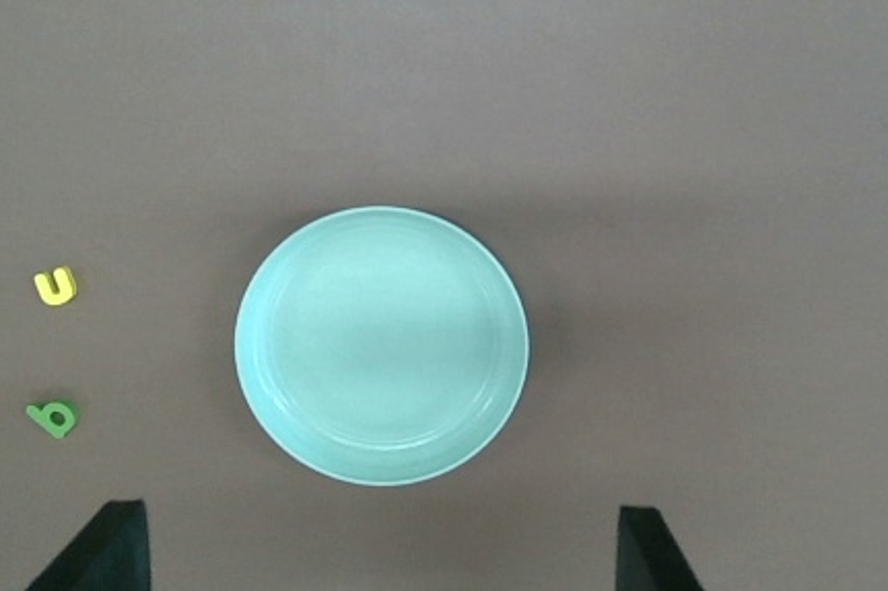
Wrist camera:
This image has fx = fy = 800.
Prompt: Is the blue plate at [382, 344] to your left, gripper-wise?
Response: yes

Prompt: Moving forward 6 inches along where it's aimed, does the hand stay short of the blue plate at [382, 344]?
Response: yes

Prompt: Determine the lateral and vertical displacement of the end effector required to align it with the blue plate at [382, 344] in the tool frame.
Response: left: 1.1 inches, then down: 2.5 inches

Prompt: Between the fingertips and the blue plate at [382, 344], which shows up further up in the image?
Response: the blue plate at [382, 344]

